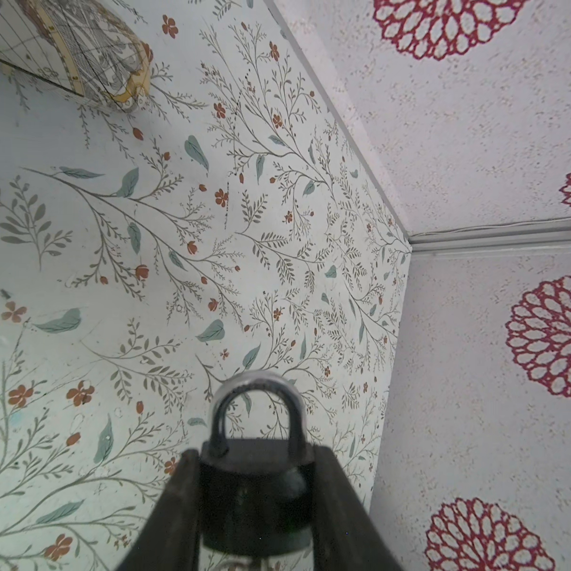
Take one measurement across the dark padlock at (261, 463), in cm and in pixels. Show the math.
Actual size ≈ 3.0 cm
Edge pixels: (200, 463), (313, 463)
Apparent size = 313 − 200 = 113 px
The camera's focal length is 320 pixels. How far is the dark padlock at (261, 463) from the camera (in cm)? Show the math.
Depth = focal length × actual size / apparent size = 320 × 3.0 / 113 = 8.5 cm
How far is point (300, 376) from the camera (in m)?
0.416
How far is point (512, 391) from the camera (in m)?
0.544
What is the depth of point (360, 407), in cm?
53.2
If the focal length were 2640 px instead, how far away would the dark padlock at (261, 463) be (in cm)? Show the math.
Depth = focal length × actual size / apparent size = 2640 × 3.0 / 113 = 70.1 cm
